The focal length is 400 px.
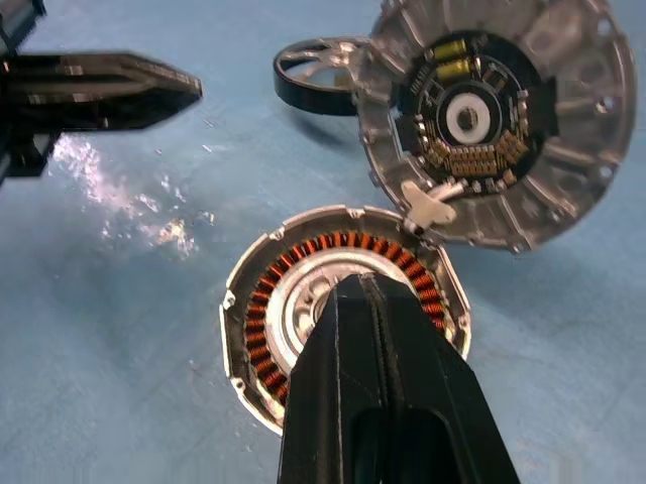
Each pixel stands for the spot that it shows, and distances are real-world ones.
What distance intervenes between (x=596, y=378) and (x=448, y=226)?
0.279 ft

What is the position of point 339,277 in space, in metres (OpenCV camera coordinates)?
(0.008, 0.015, 0.164)

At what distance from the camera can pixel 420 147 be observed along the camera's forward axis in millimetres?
153

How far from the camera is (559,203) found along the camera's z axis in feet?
0.387

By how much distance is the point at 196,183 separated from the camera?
9.72 inches

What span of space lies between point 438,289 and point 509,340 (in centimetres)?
4.2

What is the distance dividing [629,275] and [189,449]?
20.6 cm

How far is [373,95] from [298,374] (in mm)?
120

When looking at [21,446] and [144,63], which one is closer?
[144,63]

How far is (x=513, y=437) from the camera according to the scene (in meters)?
0.151

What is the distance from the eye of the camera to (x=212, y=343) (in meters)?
0.191

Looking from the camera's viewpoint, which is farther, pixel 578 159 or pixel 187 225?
pixel 187 225

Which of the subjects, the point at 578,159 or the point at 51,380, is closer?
the point at 578,159

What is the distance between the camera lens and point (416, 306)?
0.262 ft

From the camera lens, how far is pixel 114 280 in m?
0.219

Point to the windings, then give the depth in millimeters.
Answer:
[263,301], 167 millimeters

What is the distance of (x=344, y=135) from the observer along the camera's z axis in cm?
24.7

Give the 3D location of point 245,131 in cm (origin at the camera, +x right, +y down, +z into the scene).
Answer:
(-4.9, -7.2, 26.4)
